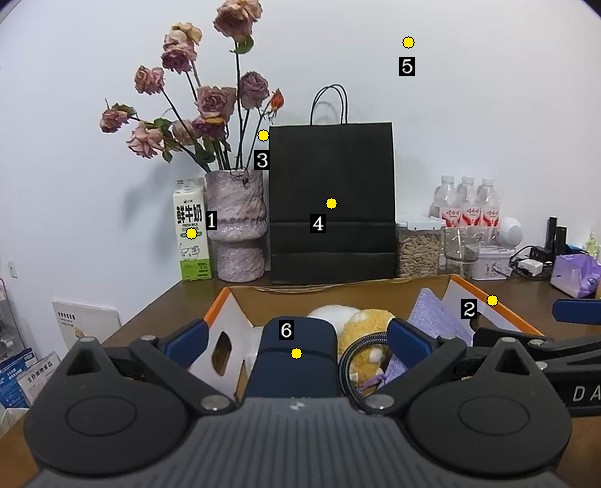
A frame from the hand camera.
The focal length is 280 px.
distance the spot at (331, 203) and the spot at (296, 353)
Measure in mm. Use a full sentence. The direct distance between the spot at (331, 203) and the spot at (296, 353) works out to 380 millimetres.
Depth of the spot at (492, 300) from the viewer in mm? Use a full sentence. The spot at (492, 300) lies at roughly 275 millimetres from the camera.
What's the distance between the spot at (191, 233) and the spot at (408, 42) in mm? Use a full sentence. The real-world distance between the spot at (191, 233) and the spot at (408, 42) is approximately 729 millimetres.
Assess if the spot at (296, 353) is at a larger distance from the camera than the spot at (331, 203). No
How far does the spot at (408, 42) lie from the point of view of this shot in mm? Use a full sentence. The depth at the spot at (408, 42) is 536 millimetres.
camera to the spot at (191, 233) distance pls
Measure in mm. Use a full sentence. Measured from the camera, the spot at (191, 233) is 604 millimetres away.
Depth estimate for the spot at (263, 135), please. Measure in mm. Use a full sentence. Relative to the camera, the spot at (263, 135) sits at a depth of 628 millimetres.
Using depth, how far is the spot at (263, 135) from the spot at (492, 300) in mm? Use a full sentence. The spot at (263, 135) and the spot at (492, 300) are 582 millimetres apart.
